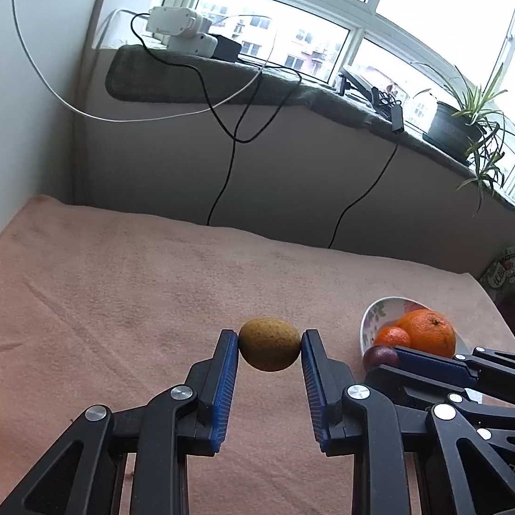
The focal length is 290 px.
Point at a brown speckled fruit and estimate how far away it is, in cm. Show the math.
Position in the image: (269, 344)
Endpoints: (269, 317), (269, 372)
Size in the image = 372 - 317 = 55 px
True size: about 2.4 cm
Distance from the camera = focal length * true size / size in the image = 290 * 2.4 / 55 = 12.7 cm
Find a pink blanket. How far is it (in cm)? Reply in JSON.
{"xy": [112, 308], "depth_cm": 22.0}
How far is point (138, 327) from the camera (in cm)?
21.8
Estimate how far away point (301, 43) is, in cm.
93.1
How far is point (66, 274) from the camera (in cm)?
22.3
